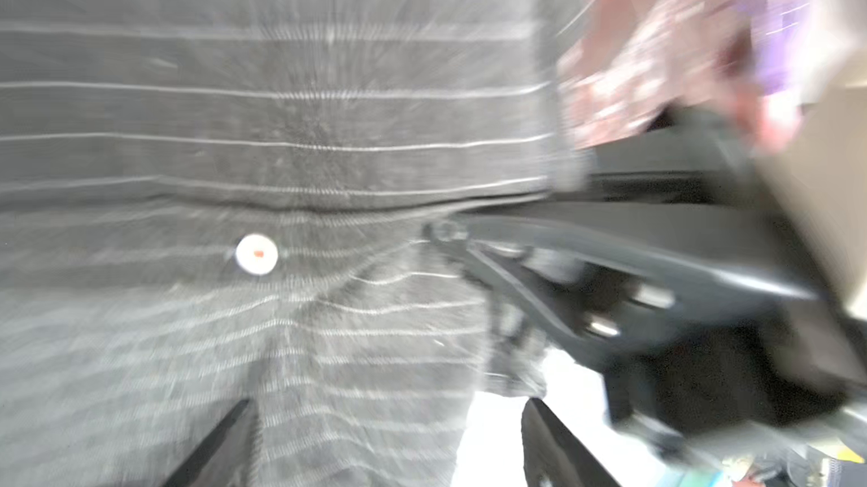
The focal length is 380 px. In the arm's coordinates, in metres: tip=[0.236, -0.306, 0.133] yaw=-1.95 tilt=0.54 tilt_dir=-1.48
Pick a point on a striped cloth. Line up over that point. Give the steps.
Striped cloth: at (169, 61)
Going straight down, the gripper lands at: (317, 316)
Error right in the image ≈ -0.038 m
Error up in the image ≈ 0.083 m
Image right, in the arm's axes = (cos(yaw), sin(yaw)) = (cos(-1.95), sin(-1.95)) = (-0.370, -0.929)
Image up, in the arm's axes = (-sin(yaw), cos(yaw)) = (0.929, -0.370)
Move = error right * image right + error up * image up = -0.038 * (-0.370, -0.929) + 0.083 * (0.929, -0.370) = (0.091, 0.005) m
Target = tip + move = (0.236, -0.306) + (0.091, 0.005) = (0.327, -0.301) m
Distance to move = sqrt(0.091^2 + 0.005^2) = 0.091 m
Lined up to begin with (within 0.02 m)? 0.091 >= 0.02, so no
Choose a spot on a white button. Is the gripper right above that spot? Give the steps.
White button: at (256, 251)
Going straight down, the gripper lands at: (317, 316)
Error right in the image ≈ -0.019 m
Error up in the image ≈ 0.025 m
Image right, in the arm's axes = (cos(yaw), sin(yaw)) = (cos(-1.95), sin(-1.95)) = (-0.370, -0.929)
Image up, in the arm's axes = (-sin(yaw), cos(yaw)) = (0.929, -0.370)
Move = error right * image right + error up * image up = -0.019 * (-0.370, -0.929) + 0.025 * (0.929, -0.370) = (0.030, 0.008) m
Target = tip + move = (0.236, -0.306) + (0.030, 0.008) = (0.266, -0.298) m
Distance to move = sqrt(0.030^2 + 0.008^2) = 0.031 m
Lined up (within 0.02 m)? 0.031 >= 0.02, so no
